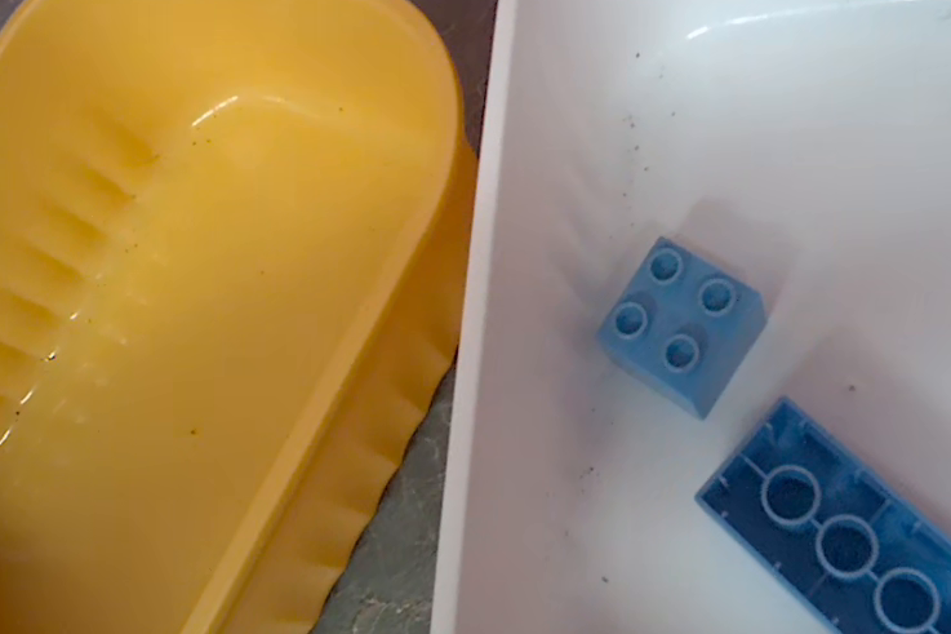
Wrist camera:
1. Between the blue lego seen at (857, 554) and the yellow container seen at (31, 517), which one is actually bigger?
the yellow container
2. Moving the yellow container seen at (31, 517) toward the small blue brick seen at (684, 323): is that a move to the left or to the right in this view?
right
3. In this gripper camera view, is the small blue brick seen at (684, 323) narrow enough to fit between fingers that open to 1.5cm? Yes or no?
no
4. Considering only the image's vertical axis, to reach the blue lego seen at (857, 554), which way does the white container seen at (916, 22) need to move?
down
